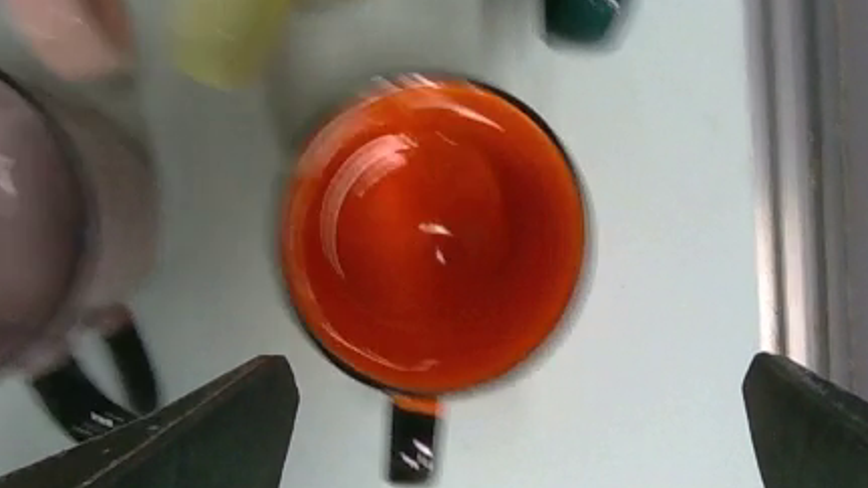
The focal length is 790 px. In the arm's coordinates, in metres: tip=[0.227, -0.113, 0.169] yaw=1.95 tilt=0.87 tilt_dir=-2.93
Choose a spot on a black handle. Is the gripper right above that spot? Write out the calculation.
Black handle: pixel (69, 396)
Going straight down, the gripper lands at: (464, 323)
Offset right in the image ≈ -0.119 m
Offset up in the image ≈ -0.021 m
Image right, in the arm's axes = (cos(yaw), sin(yaw)) = (cos(1.95), sin(1.95)) = (-0.370, 0.929)
Image up, in the arm's axes = (-sin(yaw), cos(yaw)) = (-0.929, -0.370)
Move = offset right * image right + offset up * image up = -0.119 * (-0.370, 0.929) + (-0.021) * (-0.929, -0.370) = (0.064, -0.103) m
Goal = tip + move = (0.227, -0.113) + (0.064, -0.103) = (0.291, -0.216) m
Distance to move = sqrt(0.064^2 + (-0.103)^2) = 0.121 m
Lined up (within 0.02 m)? 0.121 >= 0.02, so no
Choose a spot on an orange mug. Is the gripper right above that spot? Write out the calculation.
Orange mug: pixel (431, 204)
Going straight down, the gripper lands at: (464, 323)
Offset right in the image ≈ -0.008 m
Offset up in the image ≈ 0.037 m
Image right, in the arm's axes = (cos(yaw), sin(yaw)) = (cos(1.95), sin(1.95)) = (-0.370, 0.929)
Image up, in the arm's axes = (-sin(yaw), cos(yaw)) = (-0.929, -0.370)
Move = offset right * image right + offset up * image up = -0.008 * (-0.370, 0.929) + 0.037 * (-0.929, -0.370) = (-0.031, -0.021) m
Goal = tip + move = (0.227, -0.113) + (-0.031, -0.021) = (0.196, -0.134) m
Distance to move = sqrt((-0.031)^2 + (-0.021)^2) = 0.037 m
Lined up (within 0.02 m)? 0.037 >= 0.02, so no
